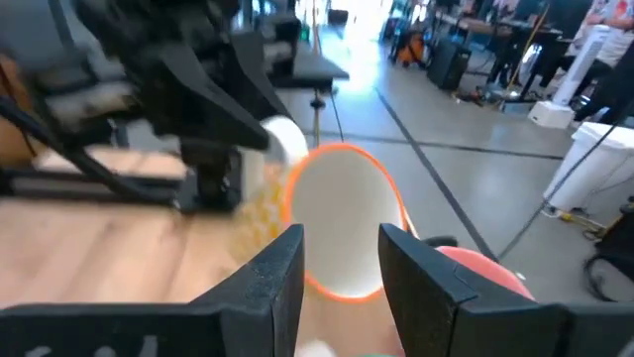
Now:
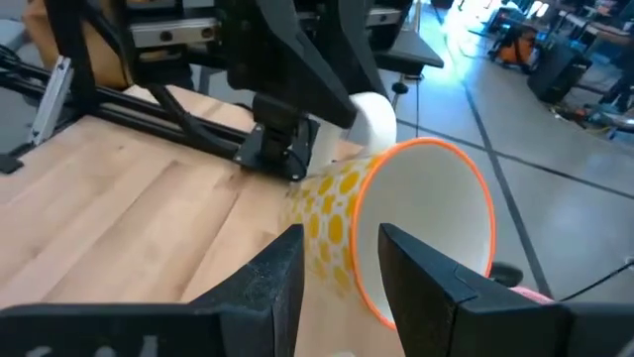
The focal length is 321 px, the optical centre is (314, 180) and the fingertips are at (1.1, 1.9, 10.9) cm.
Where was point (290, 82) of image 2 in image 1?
[208, 122]
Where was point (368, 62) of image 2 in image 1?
[268, 92]
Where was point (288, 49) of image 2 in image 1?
[199, 95]
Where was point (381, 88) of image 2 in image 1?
[285, 110]
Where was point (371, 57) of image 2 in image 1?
[271, 87]
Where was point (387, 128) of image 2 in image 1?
[296, 143]
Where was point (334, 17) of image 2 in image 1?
[234, 62]
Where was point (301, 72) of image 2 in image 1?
[215, 112]
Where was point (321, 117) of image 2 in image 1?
[246, 146]
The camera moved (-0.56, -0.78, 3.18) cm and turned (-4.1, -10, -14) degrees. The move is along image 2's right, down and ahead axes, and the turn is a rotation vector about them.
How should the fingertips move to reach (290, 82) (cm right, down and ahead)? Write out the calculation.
In image 1: (208, 122)
Lens distortion: small
Corrected for the turn = (208, 122) rotated by (4.1, 10, 14) degrees = (285, 84)
Shift in x = 285 - 290 = -5 px, too small to triangulate
Depth by eye ≈ 16.5 cm
Right of the camera = (x - centre x) * depth / focal length = (290 - 314) * 16.5 / 321 = -1.2 cm
Down from the camera = (y - centre y) * depth / focal length = (82 - 180) * 16.5 / 321 = -5.0 cm
From the fingertips = (right, down, depth) - fingertips = (-1.2, -5.0, 16.5) - (1.1, 1.9, 10.9) = (-2.3, -6.9, 5.6) cm
Between the fingers? no
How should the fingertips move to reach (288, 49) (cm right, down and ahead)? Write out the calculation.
In image 1: (199, 95)
Lens distortion: small
Corrected for the turn = (199, 95) rotated by (4.1, 10, 14) degrees = (283, 56)
Shift in y = 56 - 49 = 7 px, too small to triangulate
Depth by eye ≈ 15.4 cm
Right of the camera = (x - centre x) * depth / focal length = (288 - 314) * 15.4 / 321 = -1.2 cm
Down from the camera = (y - centre y) * depth / focal length = (49 - 180) * 15.4 / 321 = -6.3 cm
From the fingertips = (right, down, depth) - fingertips = (-1.2, -6.3, 15.4) - (1.1, 1.9, 10.9) = (-2.3, -8.2, 4.5) cm
Between the fingers? no
